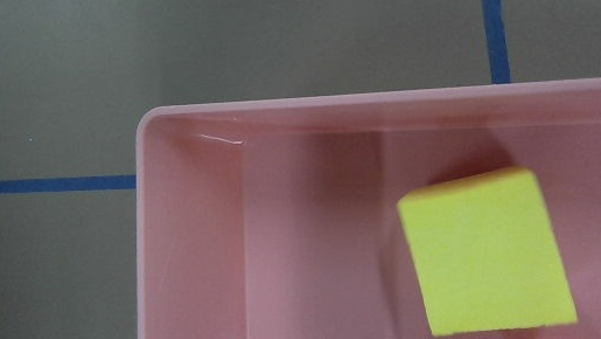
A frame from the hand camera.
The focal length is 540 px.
How wide does the yellow block at (x=484, y=250) measure?
Options: 0.040 metres | 0.061 metres | 0.139 metres | 0.092 metres

0.061 metres

